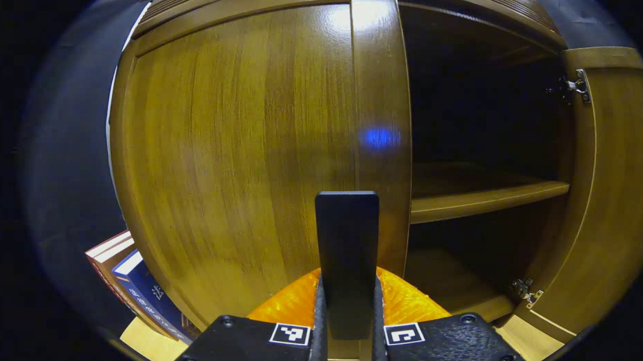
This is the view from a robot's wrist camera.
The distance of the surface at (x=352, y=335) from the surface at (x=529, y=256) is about 12 inches.
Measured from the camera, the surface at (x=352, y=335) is 4 inches away.
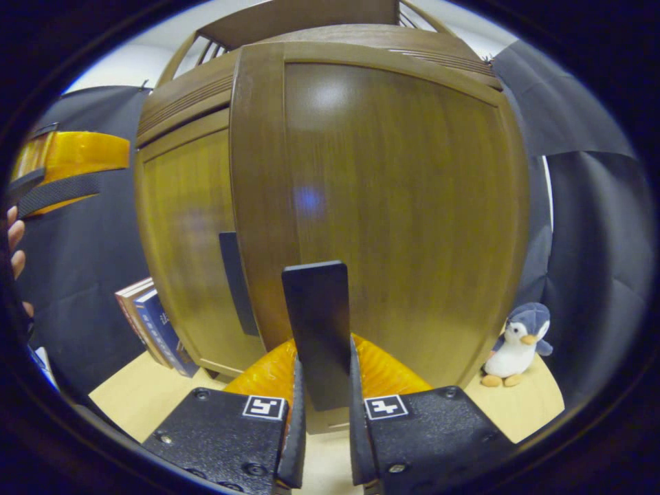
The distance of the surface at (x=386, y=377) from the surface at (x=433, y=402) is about 1 inch.
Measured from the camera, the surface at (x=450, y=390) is 2 inches away.
